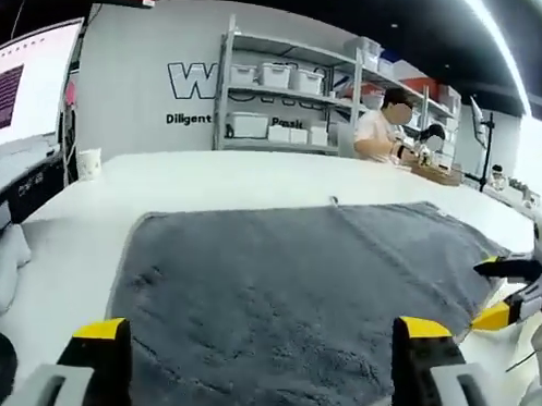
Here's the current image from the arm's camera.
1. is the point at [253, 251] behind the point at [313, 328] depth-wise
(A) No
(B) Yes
B
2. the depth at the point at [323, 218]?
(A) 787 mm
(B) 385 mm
B
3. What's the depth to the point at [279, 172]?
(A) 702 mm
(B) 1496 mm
A
